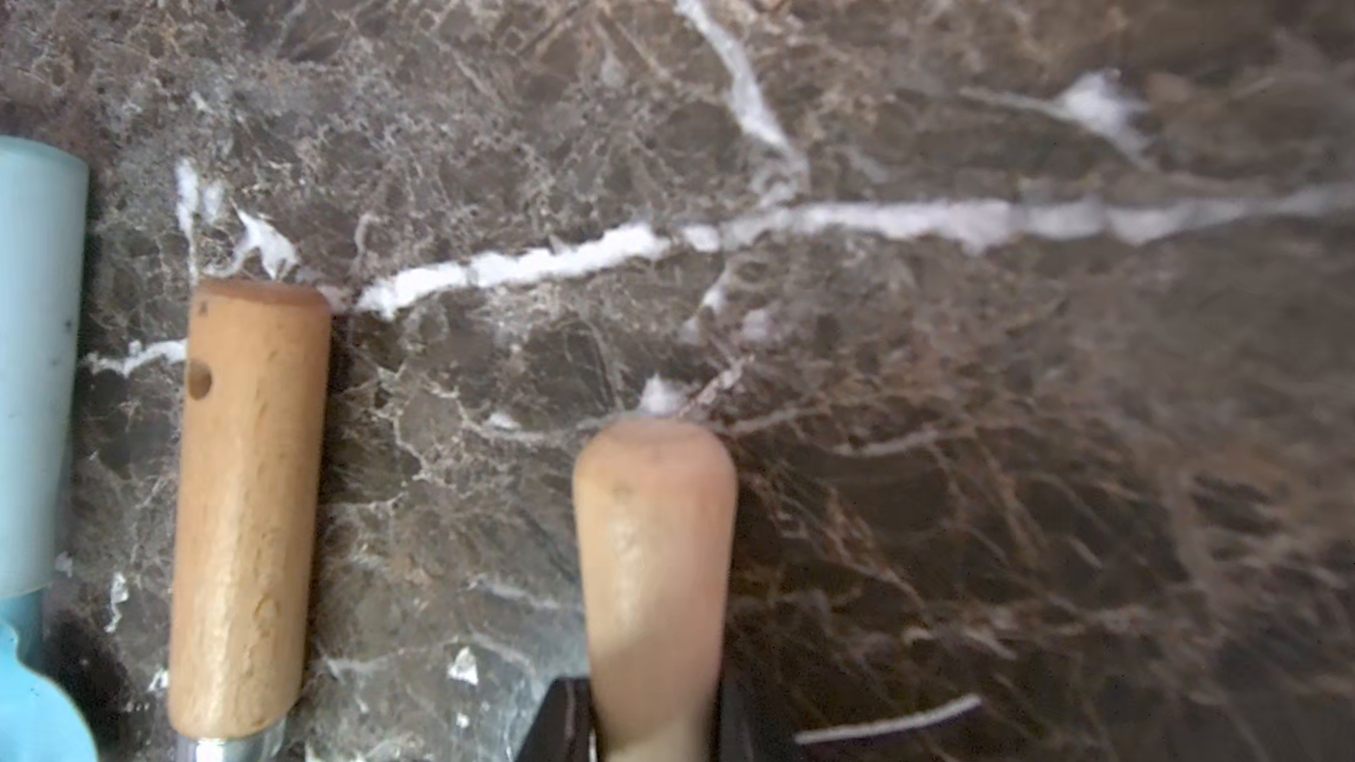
The true length of the wooden handle at (x=258, y=324), not its pixel size, is 7.9 cm.
The wooden handle at (x=258, y=324) is at a depth of 11.2 cm.
